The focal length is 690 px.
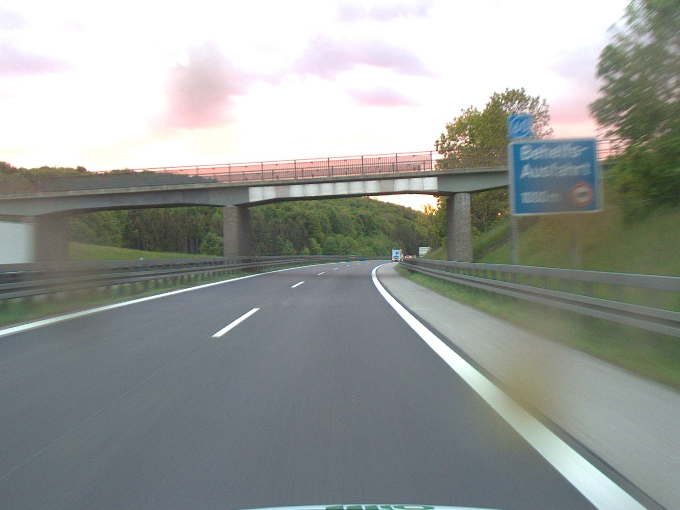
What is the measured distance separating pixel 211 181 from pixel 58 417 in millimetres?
41052

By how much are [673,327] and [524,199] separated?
1040 centimetres

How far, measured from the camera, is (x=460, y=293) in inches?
973

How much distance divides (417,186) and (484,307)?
27023 millimetres

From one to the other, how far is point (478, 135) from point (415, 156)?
1272 inches

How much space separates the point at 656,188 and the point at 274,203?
1194 inches

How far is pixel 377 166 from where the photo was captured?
45015 mm

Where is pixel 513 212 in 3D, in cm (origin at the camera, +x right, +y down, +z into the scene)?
(483, -113, 1907)

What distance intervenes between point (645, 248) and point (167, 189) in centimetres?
3363

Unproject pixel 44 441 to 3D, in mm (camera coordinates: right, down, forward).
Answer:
(-2398, 1443, 5590)

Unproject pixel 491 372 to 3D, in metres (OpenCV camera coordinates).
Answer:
(2.01, 1.48, 9.08)

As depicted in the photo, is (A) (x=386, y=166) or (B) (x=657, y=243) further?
(A) (x=386, y=166)

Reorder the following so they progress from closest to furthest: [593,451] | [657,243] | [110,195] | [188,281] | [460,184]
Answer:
[593,451], [657,243], [188,281], [460,184], [110,195]

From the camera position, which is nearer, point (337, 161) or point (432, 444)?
point (432, 444)

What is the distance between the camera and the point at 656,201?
25.5 meters

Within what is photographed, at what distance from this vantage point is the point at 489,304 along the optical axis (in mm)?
18606

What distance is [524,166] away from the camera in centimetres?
1911

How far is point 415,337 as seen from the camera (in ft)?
42.0

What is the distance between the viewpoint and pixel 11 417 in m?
6.35

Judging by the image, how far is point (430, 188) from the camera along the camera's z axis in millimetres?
44925

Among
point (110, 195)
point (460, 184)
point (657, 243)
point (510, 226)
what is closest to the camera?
point (657, 243)

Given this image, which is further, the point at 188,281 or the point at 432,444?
the point at 188,281

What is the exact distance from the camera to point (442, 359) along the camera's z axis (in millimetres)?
10131
